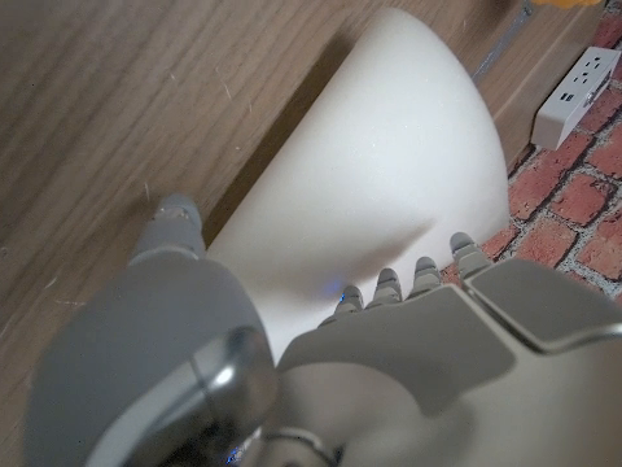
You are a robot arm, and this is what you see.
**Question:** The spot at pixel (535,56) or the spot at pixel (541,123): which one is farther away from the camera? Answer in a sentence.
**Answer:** Between the spot at pixel (541,123) and the spot at pixel (535,56), the one that lies farther from the camera is the spot at pixel (541,123).

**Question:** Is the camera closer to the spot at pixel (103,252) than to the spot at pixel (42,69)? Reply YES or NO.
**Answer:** NO

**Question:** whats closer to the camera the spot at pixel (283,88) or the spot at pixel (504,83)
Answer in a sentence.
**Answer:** Of the spot at pixel (283,88) and the spot at pixel (504,83), the one in front from the camera's view is the spot at pixel (283,88).

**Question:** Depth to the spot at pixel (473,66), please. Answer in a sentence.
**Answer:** From where the picture was taken, the spot at pixel (473,66) is about 29.0 cm away.

